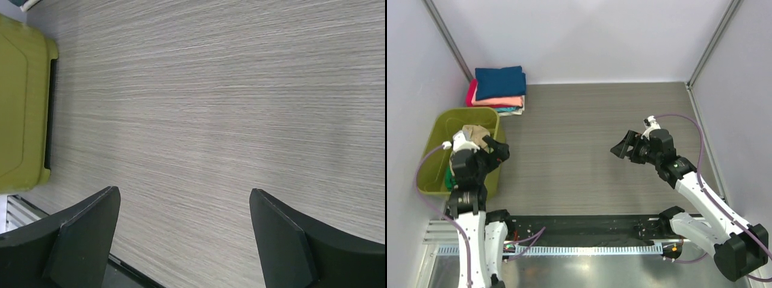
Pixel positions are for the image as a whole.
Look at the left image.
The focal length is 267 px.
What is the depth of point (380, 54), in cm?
22.0
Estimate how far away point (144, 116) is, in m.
0.40
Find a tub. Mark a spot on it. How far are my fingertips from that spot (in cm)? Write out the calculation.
Where the fingertips would meet: pixel (183, 194), depth ≈ 14.9 cm
Tub: pixel (4, 109), depth ≈ 48.7 cm
Ahead = object depth − fingertip depth = 48.7 − 14.9 = 33.8 cm
Right of the fingertips ≈ -33.7 cm
Down from the fingertips ≈ -11.7 cm
Total distance = √(ahead² + right² + down²) = √(33.8² + (-33.7)² + (-11.7)²) = 49.1 cm
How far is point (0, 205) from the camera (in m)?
0.74
